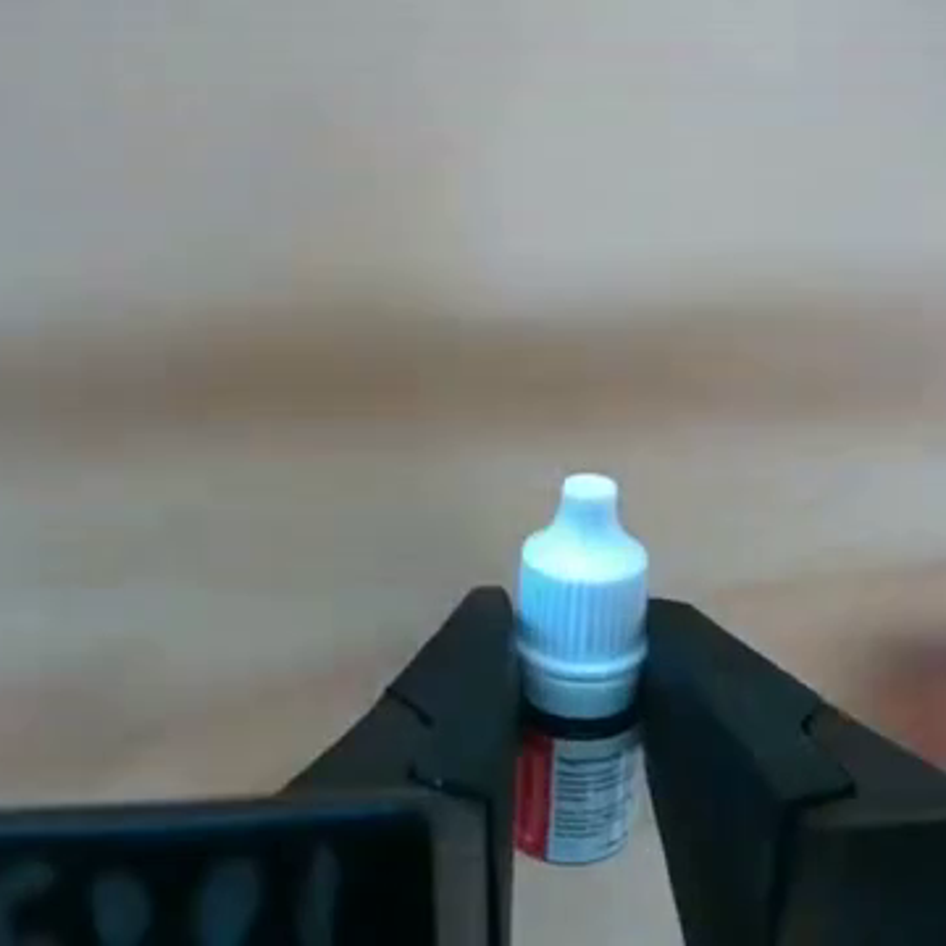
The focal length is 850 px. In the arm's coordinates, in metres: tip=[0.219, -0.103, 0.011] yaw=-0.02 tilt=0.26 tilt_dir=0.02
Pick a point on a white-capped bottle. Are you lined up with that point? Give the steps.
White-capped bottle: at (582, 618)
Where the gripper would land: (552, 580)
Offset right in the picture ≈ -0.008 m (measured parallel to the ground, though from here the point appears right of the landing spot)
Offset up in the picture ≈ 0.014 m (measured parallel to the ground, though from here the point appears below the landing spot)
Picture right, in the arm's axes = (cos(yaw), sin(yaw)) = (cos(-0.02), sin(-0.02)) = (1.000, -0.020)
Picture up, in the arm's axes = (-sin(yaw), cos(yaw)) = (0.020, 1.000)
Move = offset right × picture right + offset up × picture up = -0.008 × (1.000, -0.020) + 0.014 × (0.020, 1.000) = (-0.008, 0.014) m
Target = tip + move = (0.219, -0.103) + (-0.008, 0.014) = (0.211, -0.089) m
Distance to move = √((-0.008)² + 0.014²) = 0.016 m
Lined up (within 0.02 m)? 0.016 < 0.02, so yes
